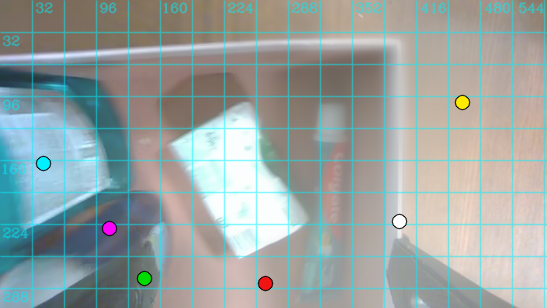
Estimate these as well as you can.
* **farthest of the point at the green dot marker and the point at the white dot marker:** The point at the white dot marker
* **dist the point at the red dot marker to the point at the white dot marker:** 14 centimeters
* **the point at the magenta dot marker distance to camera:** 16 centimeters
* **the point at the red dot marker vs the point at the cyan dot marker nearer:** The point at the cyan dot marker
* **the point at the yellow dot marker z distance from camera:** 20 centimeters
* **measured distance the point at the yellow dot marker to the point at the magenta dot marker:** 24 centimeters
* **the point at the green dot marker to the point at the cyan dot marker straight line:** 8 centimeters
